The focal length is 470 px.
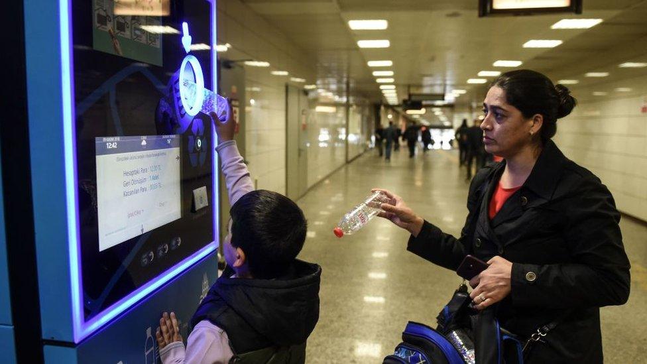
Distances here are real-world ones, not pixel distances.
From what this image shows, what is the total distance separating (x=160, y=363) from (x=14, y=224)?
641mm

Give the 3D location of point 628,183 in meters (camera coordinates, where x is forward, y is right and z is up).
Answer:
(8.13, 5.32, -0.02)

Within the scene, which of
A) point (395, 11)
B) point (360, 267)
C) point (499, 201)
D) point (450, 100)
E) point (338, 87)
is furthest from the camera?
point (450, 100)

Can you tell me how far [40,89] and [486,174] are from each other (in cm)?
141

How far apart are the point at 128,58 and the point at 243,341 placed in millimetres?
791

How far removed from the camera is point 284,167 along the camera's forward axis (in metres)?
8.10

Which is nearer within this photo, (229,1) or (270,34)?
(229,1)

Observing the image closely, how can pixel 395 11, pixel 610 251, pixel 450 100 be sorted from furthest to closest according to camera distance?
pixel 450 100
pixel 395 11
pixel 610 251

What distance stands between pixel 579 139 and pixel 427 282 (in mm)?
7983

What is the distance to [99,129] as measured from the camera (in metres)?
1.10

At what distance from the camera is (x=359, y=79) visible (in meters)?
14.4

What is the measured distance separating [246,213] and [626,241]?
258 inches

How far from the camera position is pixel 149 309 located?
1.36 meters

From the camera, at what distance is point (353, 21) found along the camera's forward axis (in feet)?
21.2

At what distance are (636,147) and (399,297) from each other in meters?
6.11

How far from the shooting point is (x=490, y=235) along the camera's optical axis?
1.50 m

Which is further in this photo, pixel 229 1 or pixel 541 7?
pixel 229 1

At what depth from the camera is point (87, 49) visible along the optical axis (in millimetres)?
1050

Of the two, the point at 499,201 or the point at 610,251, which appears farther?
the point at 499,201

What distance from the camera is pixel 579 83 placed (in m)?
10.7

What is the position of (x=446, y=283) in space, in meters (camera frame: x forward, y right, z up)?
(4.48, 1.18, -0.97)

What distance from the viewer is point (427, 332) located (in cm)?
143

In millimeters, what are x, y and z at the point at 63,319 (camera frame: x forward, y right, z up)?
(1041, -580, -306)
